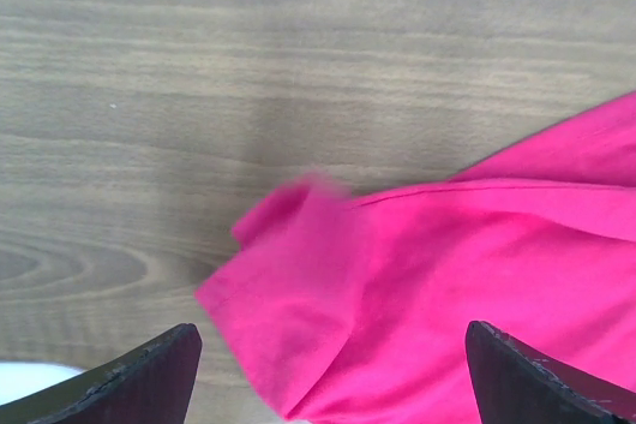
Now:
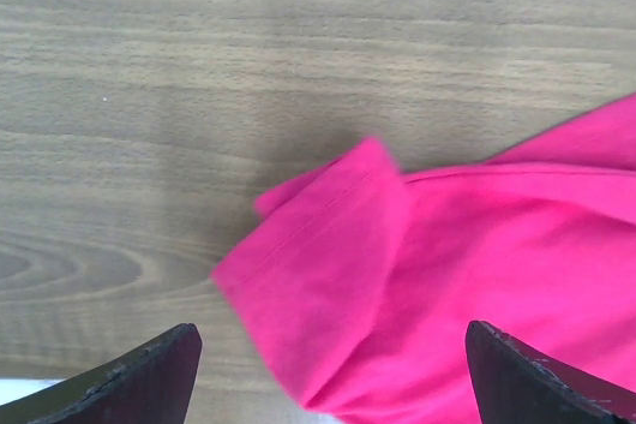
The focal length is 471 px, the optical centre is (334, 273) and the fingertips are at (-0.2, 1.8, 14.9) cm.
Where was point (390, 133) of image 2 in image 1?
[384, 138]
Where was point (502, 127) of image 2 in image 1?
[489, 133]
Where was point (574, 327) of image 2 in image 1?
[540, 331]
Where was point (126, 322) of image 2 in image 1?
[131, 320]
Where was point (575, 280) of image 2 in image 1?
[542, 285]
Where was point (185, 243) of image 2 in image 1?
[188, 243]
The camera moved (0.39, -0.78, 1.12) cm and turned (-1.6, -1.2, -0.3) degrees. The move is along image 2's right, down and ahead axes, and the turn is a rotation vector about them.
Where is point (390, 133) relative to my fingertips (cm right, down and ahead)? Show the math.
Match in image 1: (384, 138)
Lens distortion: small
Without the rotation = (384, 138) rotated by (1.6, 1.2, 0.3) degrees = (395, 124)
Disparity in y = 124 − 133 = -9 px, too small to triangulate
Estimated depth ≈ 22.7 cm
Right of the camera = (x − centre x) × depth ÷ focal length = (390 − 334) × 22.7 ÷ 471 = 2.7 cm
Down from the camera = (y − centre y) × depth ÷ focal length = (133 − 273) × 22.7 ÷ 471 = -6.7 cm
Offset = (right, down, depth) − fingertips = (2.7, -6.7, 22.7) − (-0.2, 1.8, 14.9) = (2.9, -8.5, 7.8) cm
Would the fingertips close on that exact spot? no
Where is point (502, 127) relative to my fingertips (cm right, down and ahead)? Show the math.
Match in image 1: (489, 133)
Lens distortion: small
Without the rotation = (489, 133) rotated by (1.6, 1.2, 0.3) degrees = (502, 118)
Disparity in y = 118 − 127 = -9 px, too small to triangulate
Estimated depth ≈ 22.7 cm
Right of the camera = (x − centre x) × depth ÷ focal length = (502 − 334) × 22.7 ÷ 471 = 8.1 cm
Down from the camera = (y − centre y) × depth ÷ focal length = (127 − 273) × 22.7 ÷ 471 = -7.0 cm
Offset = (right, down, depth) − fingertips = (8.1, -7.0, 22.7) − (-0.2, 1.8, 14.9) = (8.3, -8.8, 7.8) cm
Would the fingertips close on that exact spot? no
